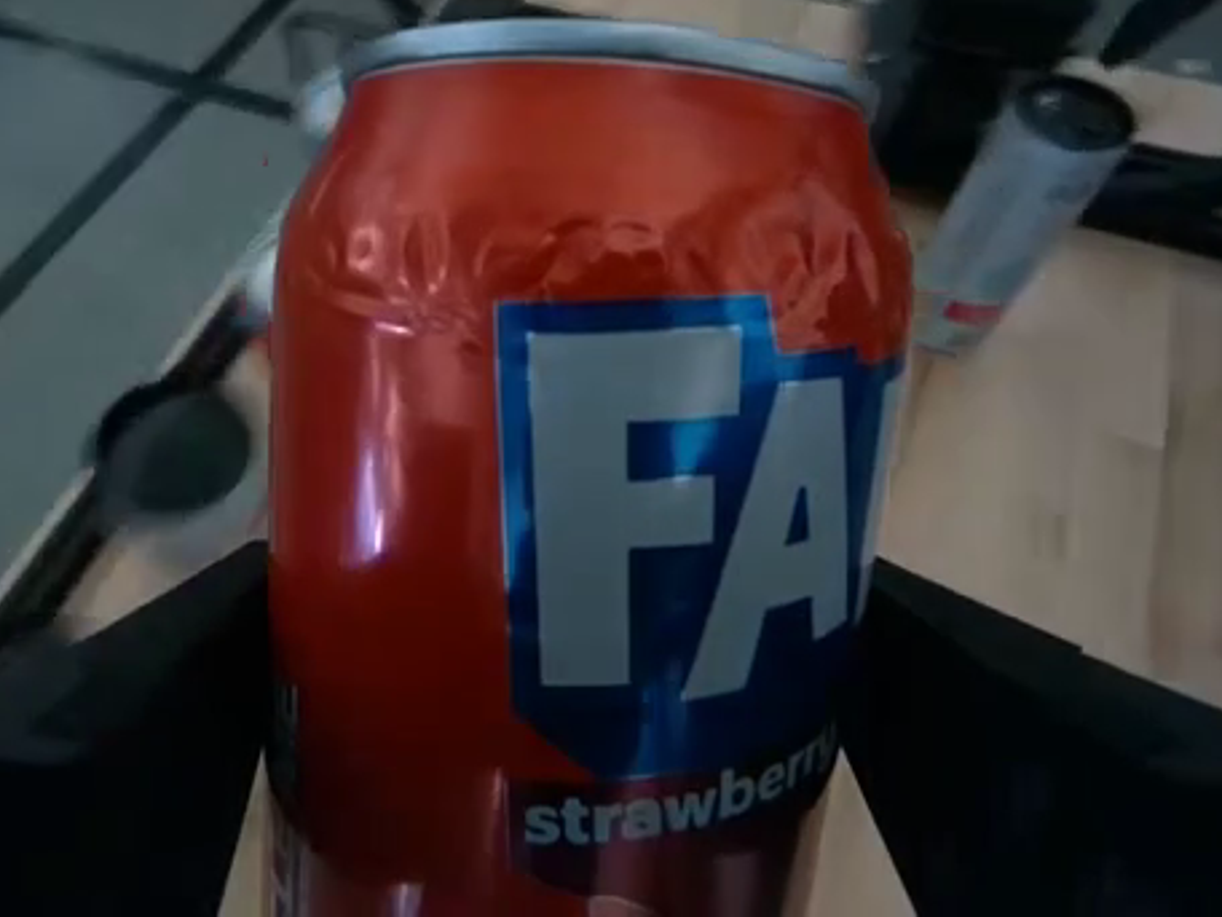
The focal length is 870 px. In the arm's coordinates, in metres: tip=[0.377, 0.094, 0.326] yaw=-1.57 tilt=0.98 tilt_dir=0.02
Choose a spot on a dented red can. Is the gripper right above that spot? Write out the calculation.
Dented red can: at (580, 462)
Where the gripper would land: (568, 594)
Gap right in the image ≈ -0.001 m
Gap up in the image ≈ -0.010 m, after correcting for the viewing angle (in raw pixels, the point is above the landing spot)
Image right, in the arm's axes = (cos(yaw), sin(yaw)) = (cos(-1.57), sin(-1.57)) = (0.001, -1.000)
Image up, in the arm's axes = (-sin(yaw), cos(yaw)) = (1.000, 0.001)
Move = gap right × image right + gap up × image up = -0.001 × (0.001, -1.000) + (-0.010) × (1.000, 0.001) = (-0.010, 0.001) m
Target = tip + move = (0.377, 0.094) + (-0.010, 0.001) = (0.367, 0.095) m
Length of the move = √((-0.010)² + 0.001²) = 0.010 m
Lined up (within 0.02 m)? 0.010 < 0.02, so yes
